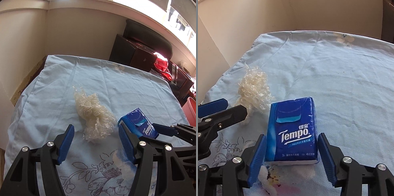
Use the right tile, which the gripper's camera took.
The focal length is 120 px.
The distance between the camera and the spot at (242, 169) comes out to 0.067m.
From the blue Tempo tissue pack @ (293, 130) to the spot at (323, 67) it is 0.136m.
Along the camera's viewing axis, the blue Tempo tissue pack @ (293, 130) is 0.123m out.
